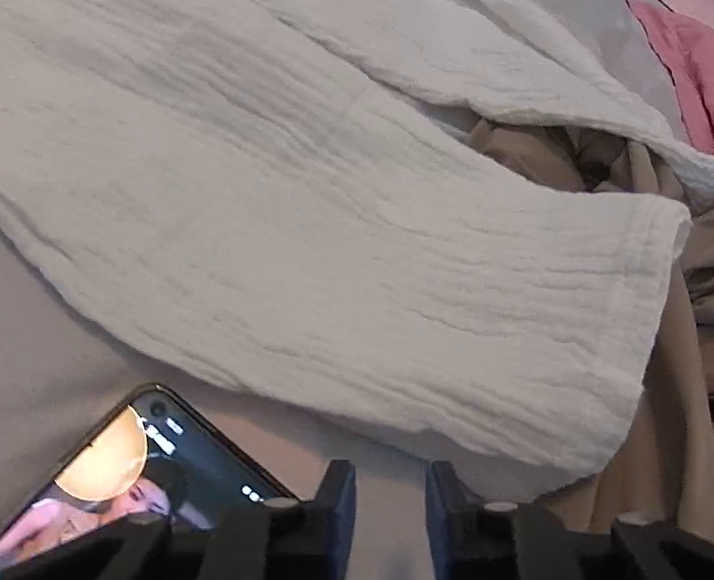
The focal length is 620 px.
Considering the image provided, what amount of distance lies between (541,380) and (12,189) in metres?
0.207

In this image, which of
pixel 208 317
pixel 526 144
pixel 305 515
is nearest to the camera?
pixel 305 515

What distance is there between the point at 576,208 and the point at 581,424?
0.300 feet

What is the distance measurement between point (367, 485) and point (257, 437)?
0.042 m

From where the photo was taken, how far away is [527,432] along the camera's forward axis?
196 mm

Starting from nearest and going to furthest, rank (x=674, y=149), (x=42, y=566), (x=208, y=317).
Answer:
(x=42, y=566), (x=208, y=317), (x=674, y=149)

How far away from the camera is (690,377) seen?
0.698ft

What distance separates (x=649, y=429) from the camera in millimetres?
215

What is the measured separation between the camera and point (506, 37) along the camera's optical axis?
40.0 cm

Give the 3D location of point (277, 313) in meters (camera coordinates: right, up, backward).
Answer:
(-0.030, -0.009, -0.230)

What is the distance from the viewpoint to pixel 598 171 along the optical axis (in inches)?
12.14

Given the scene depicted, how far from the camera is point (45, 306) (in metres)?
0.197

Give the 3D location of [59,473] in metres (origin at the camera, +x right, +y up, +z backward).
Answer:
(-0.091, -0.054, -0.168)

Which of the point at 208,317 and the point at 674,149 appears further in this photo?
the point at 674,149

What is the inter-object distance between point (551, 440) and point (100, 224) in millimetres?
179

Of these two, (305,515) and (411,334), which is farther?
(411,334)

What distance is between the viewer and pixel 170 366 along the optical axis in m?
0.204

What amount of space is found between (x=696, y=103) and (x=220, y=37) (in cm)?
43.6

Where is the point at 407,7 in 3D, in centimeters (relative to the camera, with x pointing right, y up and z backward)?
(3.2, 19.0, -38.9)

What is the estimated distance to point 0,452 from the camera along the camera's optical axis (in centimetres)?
16.8

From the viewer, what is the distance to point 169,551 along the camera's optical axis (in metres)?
0.086

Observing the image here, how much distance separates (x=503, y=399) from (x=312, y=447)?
0.219ft

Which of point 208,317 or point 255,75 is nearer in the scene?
point 208,317
